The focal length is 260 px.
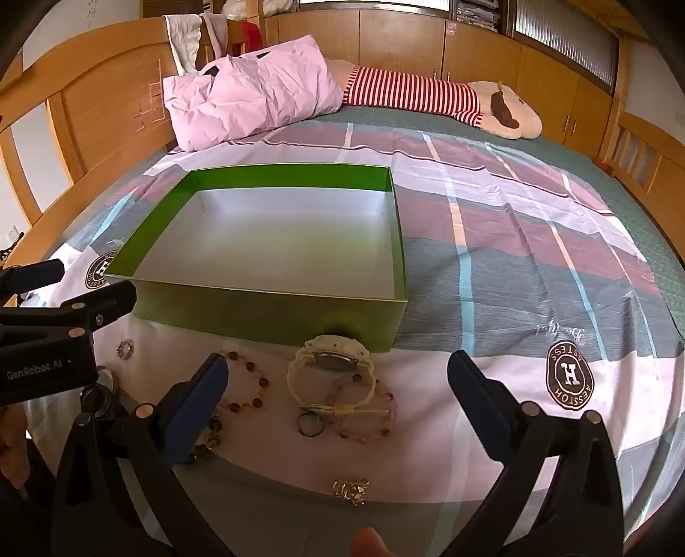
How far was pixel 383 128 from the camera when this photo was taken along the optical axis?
24.64 inches

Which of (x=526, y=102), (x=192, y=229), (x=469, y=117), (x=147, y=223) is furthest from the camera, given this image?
(x=526, y=102)

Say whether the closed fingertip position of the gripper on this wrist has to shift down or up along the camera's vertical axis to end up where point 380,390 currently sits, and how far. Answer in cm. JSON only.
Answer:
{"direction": "down", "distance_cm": 5.1}

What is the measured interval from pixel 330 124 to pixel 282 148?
0.725 feet

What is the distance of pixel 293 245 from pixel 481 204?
0.31 meters

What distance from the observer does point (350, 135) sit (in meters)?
0.58

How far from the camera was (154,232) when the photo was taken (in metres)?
0.26

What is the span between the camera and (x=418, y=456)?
15.7 cm

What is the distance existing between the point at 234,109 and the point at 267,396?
2.232ft

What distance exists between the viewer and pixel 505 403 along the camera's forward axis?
0.07 metres

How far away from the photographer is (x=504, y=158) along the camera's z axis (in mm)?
548

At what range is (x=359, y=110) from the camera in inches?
31.14

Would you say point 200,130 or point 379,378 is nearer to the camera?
point 379,378

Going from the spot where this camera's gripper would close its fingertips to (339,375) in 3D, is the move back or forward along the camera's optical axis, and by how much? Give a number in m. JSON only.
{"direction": "forward", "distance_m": 0.074}

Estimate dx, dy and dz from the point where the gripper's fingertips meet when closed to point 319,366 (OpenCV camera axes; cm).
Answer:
(-1.7, 3.5, 7.7)

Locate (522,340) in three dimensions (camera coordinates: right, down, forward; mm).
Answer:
(186, 62, 214)

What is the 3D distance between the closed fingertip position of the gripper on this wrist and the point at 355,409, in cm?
8.1

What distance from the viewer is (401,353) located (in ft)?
0.70

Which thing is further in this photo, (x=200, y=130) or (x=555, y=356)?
(x=200, y=130)

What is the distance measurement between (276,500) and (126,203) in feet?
1.81

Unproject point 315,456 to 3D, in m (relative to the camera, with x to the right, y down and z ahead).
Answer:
(-0.017, 0.129, 0.160)

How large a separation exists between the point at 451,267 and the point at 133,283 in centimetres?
32.3

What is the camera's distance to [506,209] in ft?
1.19

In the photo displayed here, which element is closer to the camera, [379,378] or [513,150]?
[379,378]

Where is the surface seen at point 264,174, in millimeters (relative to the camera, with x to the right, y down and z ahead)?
(-96, -136, 315)

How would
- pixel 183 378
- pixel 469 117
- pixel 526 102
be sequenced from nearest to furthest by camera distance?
1. pixel 183 378
2. pixel 469 117
3. pixel 526 102

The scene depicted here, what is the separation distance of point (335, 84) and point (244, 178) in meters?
0.62
